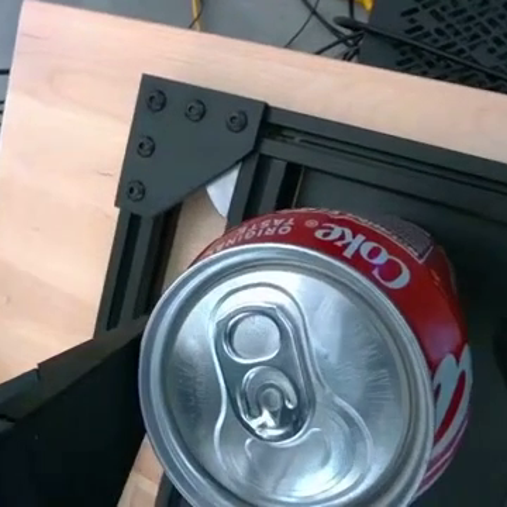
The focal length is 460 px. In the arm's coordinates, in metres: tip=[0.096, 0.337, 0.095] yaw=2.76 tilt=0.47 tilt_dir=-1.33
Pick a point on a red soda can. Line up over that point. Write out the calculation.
Red soda can: pixel (302, 380)
Spot straight below the gripper: (334, 337)
Gap right in the image ≈ 0.001 m
Gap up in the image ≈ -0.003 m
Image right, in the arm's axes = (cos(yaw), sin(yaw)) = (cos(2.76), sin(2.76)) = (-0.928, 0.372)
Image up, in the arm's axes = (-sin(yaw), cos(yaw)) = (-0.372, -0.928)
Move = gap right · image right + gap up · image up = 0.001 · (-0.928, 0.372) + (-0.003) · (-0.372, -0.928) = (0.000, 0.003) m
Target = tip + move = (0.096, 0.337) + (0.000, 0.003) = (0.096, 0.340) m
Distance to move = √(0.000² + 0.003²) = 0.003 m
Lined up already (within 0.02 m)? 0.003 < 0.02, so yes
